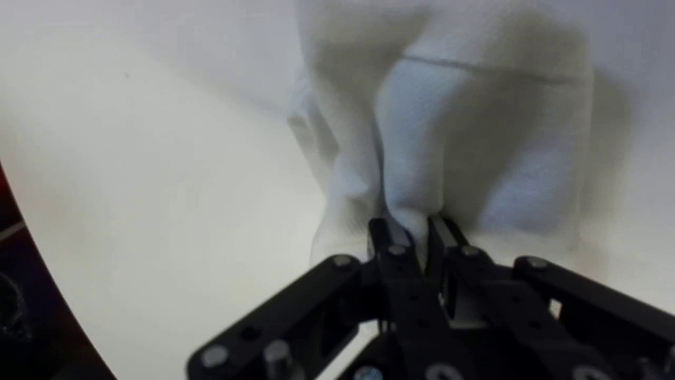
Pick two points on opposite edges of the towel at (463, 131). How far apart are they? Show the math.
Physical size ≈ 12.3 cm
Endpoints: (293, 131), (588, 132)
Apparent size = √((588 − 293)² + (132 − 131)²) = 295 px
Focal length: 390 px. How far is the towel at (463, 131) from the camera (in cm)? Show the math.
Distance = focal length × physical size ÷ apparent size = 390 × 12.3 ÷ 295 = 16.3 cm
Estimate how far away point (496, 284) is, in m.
0.10
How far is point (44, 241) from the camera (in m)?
0.26
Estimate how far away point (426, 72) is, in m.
0.15
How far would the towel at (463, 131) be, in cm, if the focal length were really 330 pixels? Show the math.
Distance = focal length × physical size ÷ apparent size = 330 × 12.3 ÷ 295 = 13.8 cm
